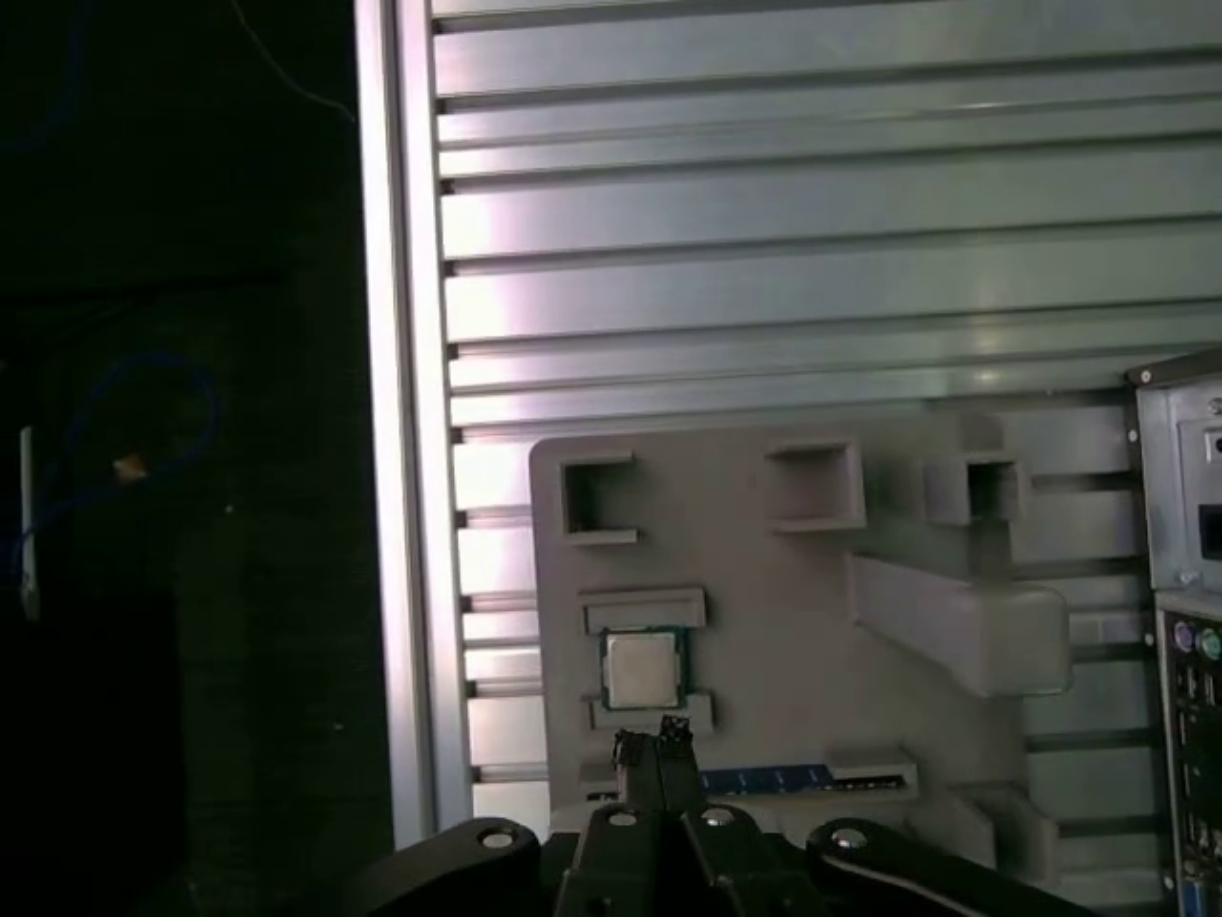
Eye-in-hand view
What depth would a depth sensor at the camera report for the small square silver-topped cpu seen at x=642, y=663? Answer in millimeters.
332 mm.
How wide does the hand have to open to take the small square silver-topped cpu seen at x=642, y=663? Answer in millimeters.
34 mm.
